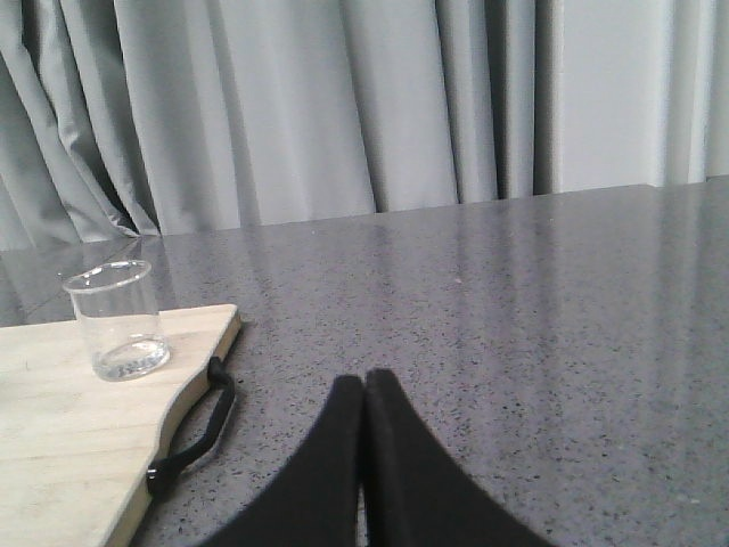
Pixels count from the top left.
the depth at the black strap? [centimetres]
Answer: The depth is 30.2 cm.
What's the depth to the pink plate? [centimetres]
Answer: I don't see a pink plate.
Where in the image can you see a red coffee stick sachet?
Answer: I don't see the red coffee stick sachet anywhere in the frame.
